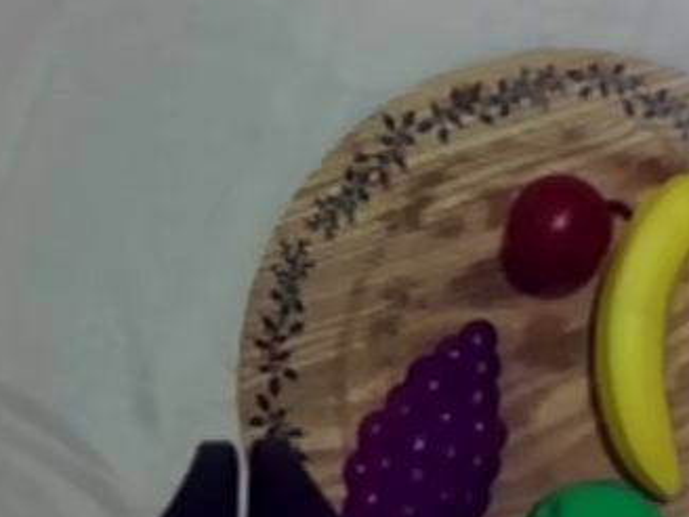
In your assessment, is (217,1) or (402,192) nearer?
(402,192)

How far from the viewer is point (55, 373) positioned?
1.542 ft

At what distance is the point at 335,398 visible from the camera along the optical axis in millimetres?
413

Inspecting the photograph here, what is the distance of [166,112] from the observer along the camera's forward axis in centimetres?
48.6

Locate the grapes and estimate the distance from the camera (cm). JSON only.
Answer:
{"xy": [429, 450], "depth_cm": 35.0}

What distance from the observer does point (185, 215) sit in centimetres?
46.7

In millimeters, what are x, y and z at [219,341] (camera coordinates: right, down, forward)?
(-69, 46, 445)

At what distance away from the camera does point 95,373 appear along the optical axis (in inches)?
18.20

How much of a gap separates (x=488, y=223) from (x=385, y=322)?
0.240ft

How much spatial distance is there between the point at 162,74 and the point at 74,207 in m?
0.100

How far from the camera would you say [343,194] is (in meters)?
0.429

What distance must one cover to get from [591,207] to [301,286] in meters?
0.156

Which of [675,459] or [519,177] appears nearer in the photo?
[675,459]

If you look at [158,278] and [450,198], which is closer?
[450,198]

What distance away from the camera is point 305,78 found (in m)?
0.463

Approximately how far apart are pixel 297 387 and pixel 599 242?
0.169 meters

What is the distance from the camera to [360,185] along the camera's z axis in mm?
428

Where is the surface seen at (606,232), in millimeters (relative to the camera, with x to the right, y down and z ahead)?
(121, -13, 363)
